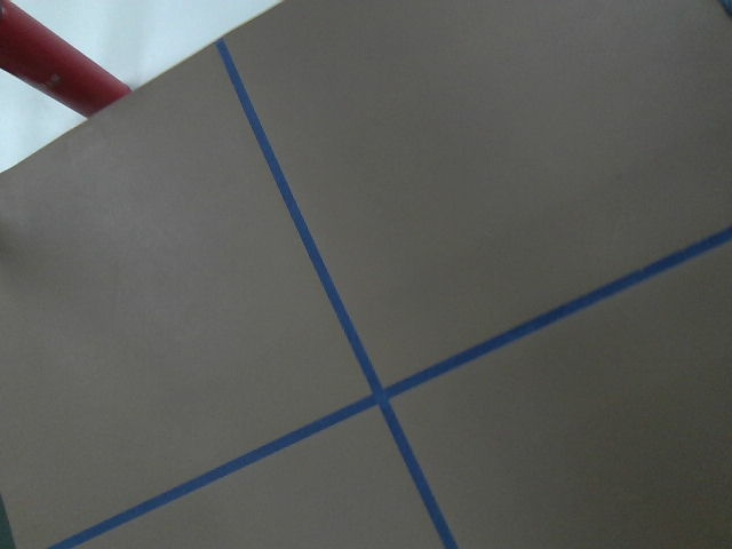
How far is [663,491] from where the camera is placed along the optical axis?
39.6cm

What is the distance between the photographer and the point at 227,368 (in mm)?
494

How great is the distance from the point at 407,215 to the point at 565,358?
17.8 cm

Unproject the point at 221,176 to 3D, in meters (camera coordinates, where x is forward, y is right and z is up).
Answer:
(0.527, -0.144, 0.100)

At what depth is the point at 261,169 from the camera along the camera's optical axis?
20.39 inches

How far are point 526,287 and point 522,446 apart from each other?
0.419 ft

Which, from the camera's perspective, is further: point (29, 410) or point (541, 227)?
point (29, 410)

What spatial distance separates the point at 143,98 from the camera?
22.32 inches

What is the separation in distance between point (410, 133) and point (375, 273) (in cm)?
13.3

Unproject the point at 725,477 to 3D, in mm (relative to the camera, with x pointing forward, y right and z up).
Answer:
(387, 263, -147)

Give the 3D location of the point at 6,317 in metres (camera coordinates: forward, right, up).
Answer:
(0.562, -0.382, -0.042)

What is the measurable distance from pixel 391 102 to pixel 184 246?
244 millimetres

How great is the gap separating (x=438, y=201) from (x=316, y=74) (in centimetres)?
18.0

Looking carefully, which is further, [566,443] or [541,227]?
[541,227]

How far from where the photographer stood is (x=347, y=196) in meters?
0.492

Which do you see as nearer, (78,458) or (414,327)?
(414,327)

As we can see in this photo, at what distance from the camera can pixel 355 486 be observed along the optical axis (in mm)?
450

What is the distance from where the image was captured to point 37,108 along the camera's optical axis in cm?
64.0

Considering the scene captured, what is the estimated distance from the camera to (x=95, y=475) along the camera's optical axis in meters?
0.510

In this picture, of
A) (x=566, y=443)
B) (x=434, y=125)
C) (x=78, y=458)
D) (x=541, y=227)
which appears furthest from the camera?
(x=78, y=458)

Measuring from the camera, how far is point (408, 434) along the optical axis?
0.446 metres

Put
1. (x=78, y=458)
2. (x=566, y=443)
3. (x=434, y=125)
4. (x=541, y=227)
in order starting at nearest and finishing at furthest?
(x=566, y=443)
(x=541, y=227)
(x=434, y=125)
(x=78, y=458)

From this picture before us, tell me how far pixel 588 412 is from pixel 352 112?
333 mm
